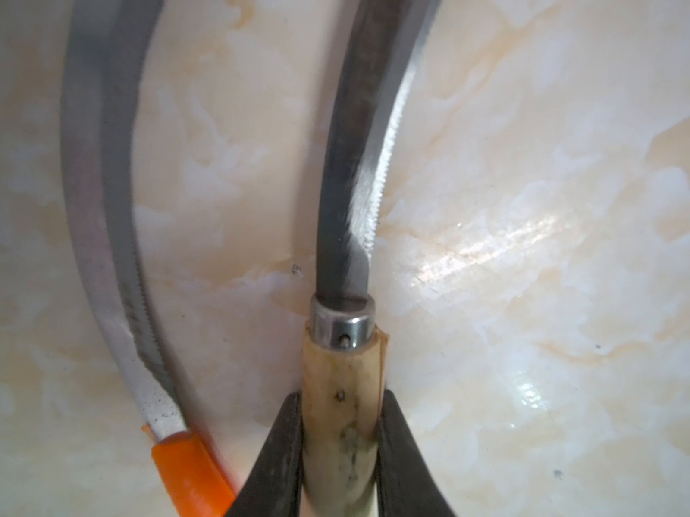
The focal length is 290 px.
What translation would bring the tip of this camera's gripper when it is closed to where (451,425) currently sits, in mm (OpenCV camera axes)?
(40, 6, 5)

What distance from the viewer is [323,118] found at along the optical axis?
6.6cm

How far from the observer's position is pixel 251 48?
0.060 metres

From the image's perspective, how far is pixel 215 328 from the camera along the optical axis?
82 millimetres

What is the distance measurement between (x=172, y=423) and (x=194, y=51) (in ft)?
0.324

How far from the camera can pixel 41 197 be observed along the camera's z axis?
6.7 cm

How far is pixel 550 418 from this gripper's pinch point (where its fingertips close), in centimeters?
7.5

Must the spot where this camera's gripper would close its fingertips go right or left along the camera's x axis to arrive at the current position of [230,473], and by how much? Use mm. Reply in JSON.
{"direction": "left", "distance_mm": 36}

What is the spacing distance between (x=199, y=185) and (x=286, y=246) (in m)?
0.026

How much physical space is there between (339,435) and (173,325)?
0.174ft

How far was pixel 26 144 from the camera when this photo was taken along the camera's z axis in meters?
0.062

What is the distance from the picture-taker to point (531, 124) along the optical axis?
7.1 centimetres

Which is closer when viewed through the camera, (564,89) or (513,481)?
(564,89)

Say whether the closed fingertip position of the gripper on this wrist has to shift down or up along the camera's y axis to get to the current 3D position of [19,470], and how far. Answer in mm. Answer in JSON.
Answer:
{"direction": "down", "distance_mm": 19}

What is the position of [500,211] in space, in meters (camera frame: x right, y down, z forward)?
(0.041, -0.012, 0.078)

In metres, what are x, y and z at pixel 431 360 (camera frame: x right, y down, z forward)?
(0.027, 0.030, 0.093)

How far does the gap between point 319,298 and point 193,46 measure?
6.0cm

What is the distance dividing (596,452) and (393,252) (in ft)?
0.357

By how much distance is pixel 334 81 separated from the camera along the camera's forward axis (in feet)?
0.210

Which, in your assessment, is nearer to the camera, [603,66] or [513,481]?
[603,66]

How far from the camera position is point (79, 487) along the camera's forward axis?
99 millimetres

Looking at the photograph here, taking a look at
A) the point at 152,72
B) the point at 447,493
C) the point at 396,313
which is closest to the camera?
the point at 152,72

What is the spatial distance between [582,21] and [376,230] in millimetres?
62

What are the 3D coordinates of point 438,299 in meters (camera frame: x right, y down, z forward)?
(0.027, 0.011, 0.085)

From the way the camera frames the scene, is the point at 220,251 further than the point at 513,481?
No

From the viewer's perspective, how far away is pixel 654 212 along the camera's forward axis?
81 mm

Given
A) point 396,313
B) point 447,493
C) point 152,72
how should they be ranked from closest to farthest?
point 152,72, point 396,313, point 447,493
